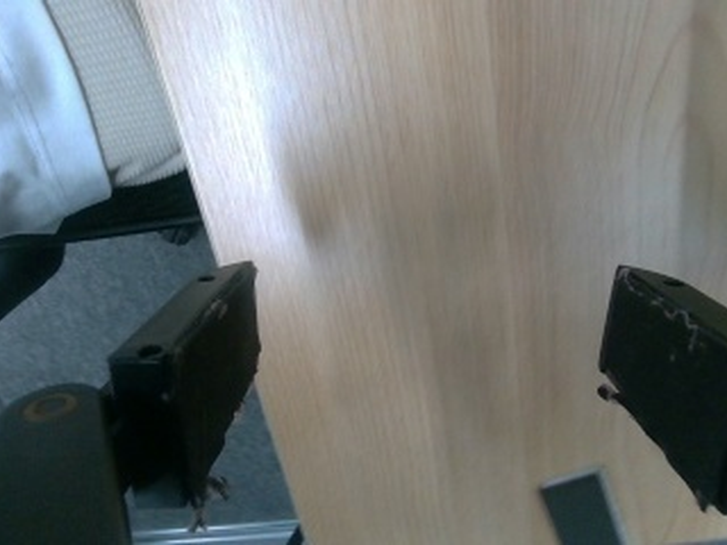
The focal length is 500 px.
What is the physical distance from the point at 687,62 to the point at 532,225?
0.172ft

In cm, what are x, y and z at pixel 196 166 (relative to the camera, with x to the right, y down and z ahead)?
(-4.3, -2.8, 13.0)

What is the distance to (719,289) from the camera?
0.136 metres

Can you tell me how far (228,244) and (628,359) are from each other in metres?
0.101

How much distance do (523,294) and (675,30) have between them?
74 millimetres

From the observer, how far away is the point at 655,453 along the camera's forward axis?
15.8cm

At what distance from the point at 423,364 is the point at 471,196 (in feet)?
0.173

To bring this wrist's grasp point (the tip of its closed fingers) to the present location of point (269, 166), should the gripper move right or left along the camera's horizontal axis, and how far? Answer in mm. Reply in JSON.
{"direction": "left", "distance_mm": 37}

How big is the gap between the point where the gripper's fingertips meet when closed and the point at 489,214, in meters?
0.036

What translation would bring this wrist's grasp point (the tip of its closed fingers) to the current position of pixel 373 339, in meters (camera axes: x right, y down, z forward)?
(-0.010, 0.013, 0.035)

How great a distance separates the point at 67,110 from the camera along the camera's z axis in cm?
17.7

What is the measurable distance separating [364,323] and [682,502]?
0.424ft

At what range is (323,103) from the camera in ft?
0.402

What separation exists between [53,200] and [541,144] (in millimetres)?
198

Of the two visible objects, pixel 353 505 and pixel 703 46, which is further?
pixel 353 505

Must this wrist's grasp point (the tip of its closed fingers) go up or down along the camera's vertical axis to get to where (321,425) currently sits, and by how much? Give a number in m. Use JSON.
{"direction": "down", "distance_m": 0.043}

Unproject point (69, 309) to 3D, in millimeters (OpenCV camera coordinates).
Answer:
(-481, 61, 823)

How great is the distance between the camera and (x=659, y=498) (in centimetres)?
16.5

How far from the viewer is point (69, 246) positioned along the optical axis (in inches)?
30.53

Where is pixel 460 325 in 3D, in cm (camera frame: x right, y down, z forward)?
(2.8, 1.6, 14.4)

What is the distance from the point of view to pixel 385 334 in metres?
0.146

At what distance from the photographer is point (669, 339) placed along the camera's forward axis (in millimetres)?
78

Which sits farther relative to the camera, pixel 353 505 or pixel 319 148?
pixel 353 505

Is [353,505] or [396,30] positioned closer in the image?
[396,30]

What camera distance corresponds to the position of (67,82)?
169mm

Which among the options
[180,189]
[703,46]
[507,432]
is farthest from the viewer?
[180,189]

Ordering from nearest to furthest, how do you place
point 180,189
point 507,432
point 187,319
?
point 187,319 < point 507,432 < point 180,189
